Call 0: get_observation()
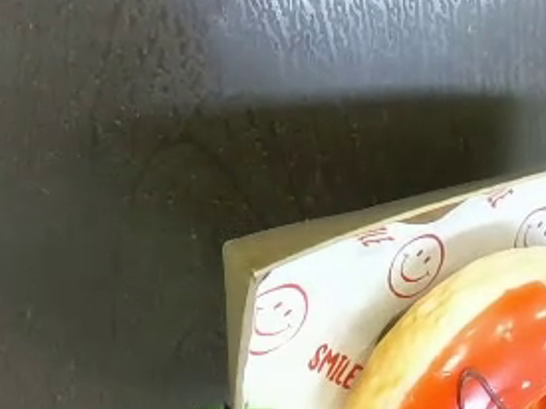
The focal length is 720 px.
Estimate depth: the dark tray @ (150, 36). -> Around 197 mm.
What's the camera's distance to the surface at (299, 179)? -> Around 219 mm.
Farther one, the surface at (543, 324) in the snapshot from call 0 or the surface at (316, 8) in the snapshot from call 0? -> The surface at (316, 8) in the snapshot from call 0.
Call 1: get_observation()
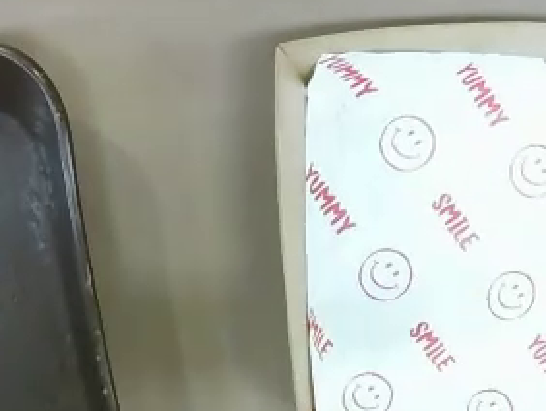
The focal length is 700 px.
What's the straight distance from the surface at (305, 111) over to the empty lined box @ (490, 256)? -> Around 80 mm.
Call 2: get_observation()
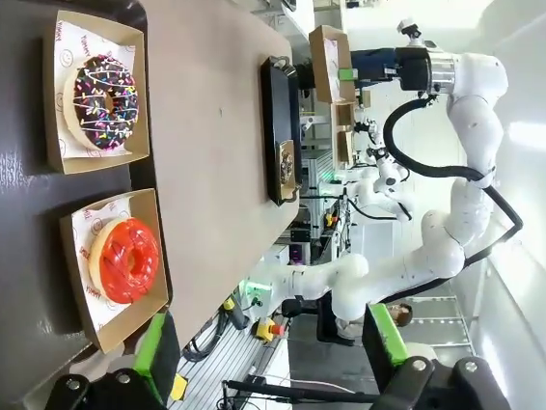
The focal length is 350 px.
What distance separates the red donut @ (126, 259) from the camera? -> Around 338 mm.
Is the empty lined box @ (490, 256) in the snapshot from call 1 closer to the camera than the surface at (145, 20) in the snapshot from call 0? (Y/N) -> N.
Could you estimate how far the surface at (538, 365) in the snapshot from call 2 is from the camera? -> Around 1937 mm.
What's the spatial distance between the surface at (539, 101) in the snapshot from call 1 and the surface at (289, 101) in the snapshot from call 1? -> Around 83 mm.
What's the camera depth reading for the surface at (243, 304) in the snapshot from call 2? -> Around 1063 mm.
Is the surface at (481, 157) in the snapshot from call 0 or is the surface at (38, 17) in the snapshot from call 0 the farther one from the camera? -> The surface at (481, 157) in the snapshot from call 0.
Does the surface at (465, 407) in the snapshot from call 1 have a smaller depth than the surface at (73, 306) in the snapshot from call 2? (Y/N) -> Y.
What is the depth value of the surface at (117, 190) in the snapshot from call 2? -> Around 374 mm.
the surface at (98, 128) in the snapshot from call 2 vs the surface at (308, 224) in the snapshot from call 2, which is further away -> The surface at (308, 224) in the snapshot from call 2.
